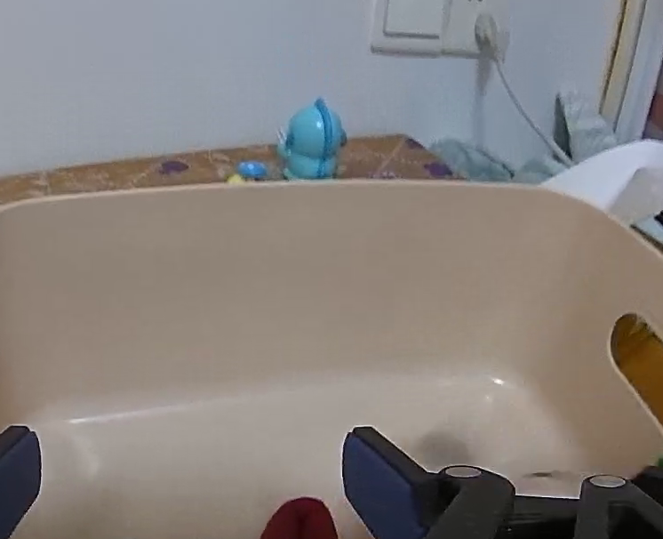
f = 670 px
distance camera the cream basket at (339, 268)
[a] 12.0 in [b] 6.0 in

[a] 12.0 in

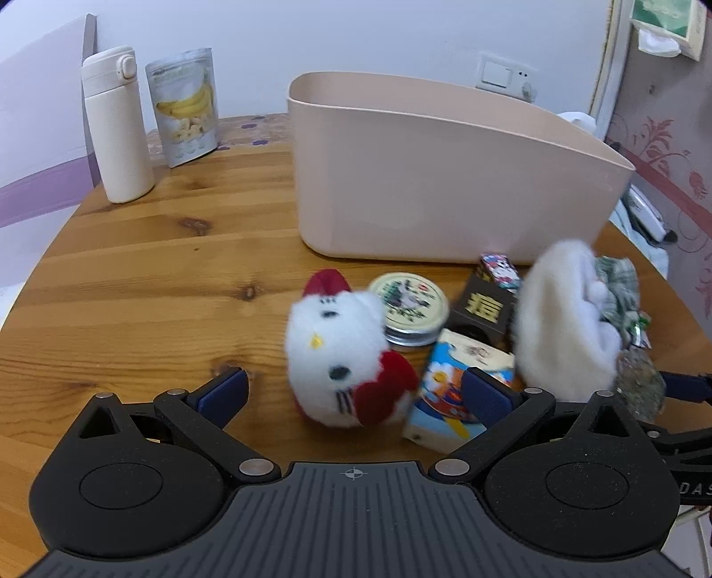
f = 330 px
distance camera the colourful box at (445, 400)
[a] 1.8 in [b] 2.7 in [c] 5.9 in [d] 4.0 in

[c] 5.9 in

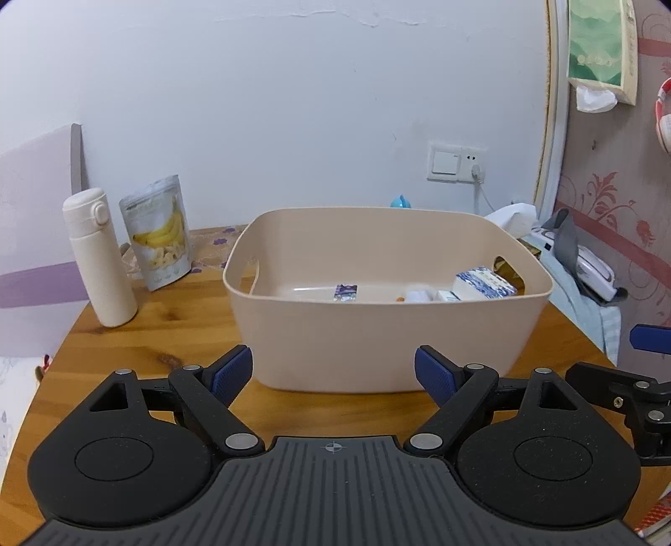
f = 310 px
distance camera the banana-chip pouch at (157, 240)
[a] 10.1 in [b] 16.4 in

[b] 16.4 in

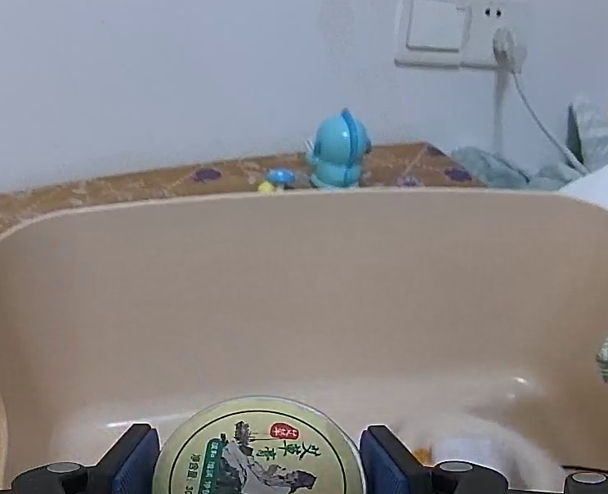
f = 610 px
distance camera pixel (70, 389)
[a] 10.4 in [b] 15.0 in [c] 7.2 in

[a] 10.4 in

